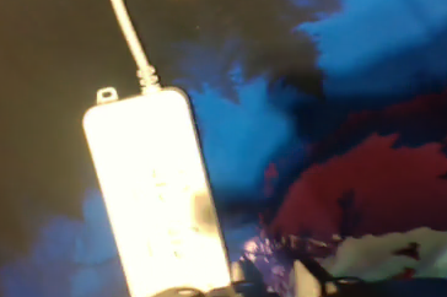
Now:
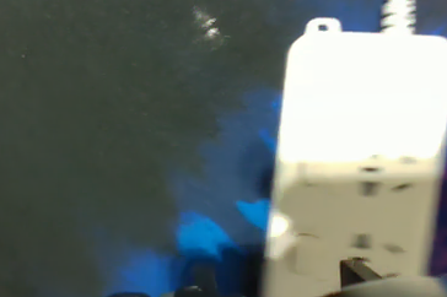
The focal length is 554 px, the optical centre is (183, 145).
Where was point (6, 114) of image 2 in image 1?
out of view
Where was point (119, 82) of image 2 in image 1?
[40, 93]
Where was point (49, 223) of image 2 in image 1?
out of view
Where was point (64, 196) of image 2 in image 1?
out of view
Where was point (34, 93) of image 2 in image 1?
out of view
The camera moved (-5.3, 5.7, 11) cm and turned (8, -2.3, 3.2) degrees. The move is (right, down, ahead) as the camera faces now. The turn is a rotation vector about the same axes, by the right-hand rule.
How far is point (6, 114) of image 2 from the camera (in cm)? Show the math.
In image 1: out of view, so can't triangulate
Estimated depth ≈ 29.8 cm
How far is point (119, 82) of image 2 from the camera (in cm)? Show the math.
In image 1: (40, 93)
Lens distortion: small
Without the rotation = (40, 93) rotated by (-8, 2.3, -3.2) degrees = (63, 178)
Disparity in y = 178 − 82 = 96 px
Pixels from centre = 178 − 145 = 33 px
Depth = (focal length × move down − pixels from centre × move ahead) / disparity = (554 × 5.7 − 33 × 11) / 96 = (3157.8 − 363) / 96 = 2794.8 / 96 = 29.1 cm
